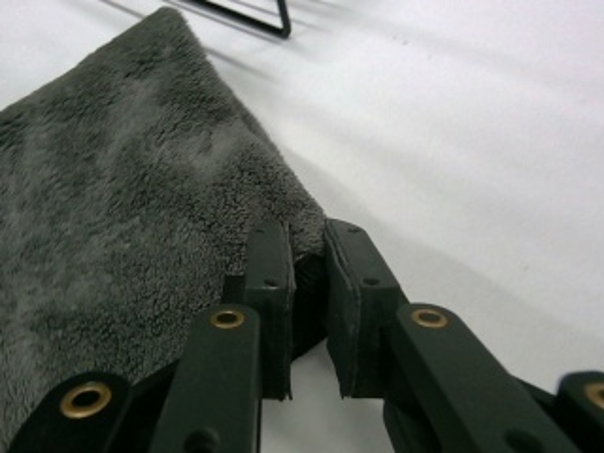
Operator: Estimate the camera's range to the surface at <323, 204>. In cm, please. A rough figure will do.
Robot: 15 centimeters.
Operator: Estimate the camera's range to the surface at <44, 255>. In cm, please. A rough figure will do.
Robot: 12 centimeters.
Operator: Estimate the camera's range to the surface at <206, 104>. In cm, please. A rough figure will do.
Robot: 15 centimeters.
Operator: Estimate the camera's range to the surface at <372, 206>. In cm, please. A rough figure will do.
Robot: 14 centimeters.
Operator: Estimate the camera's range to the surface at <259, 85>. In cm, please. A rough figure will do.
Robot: 19 centimeters.
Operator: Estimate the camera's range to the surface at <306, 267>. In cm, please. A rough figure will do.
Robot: 10 centimeters.
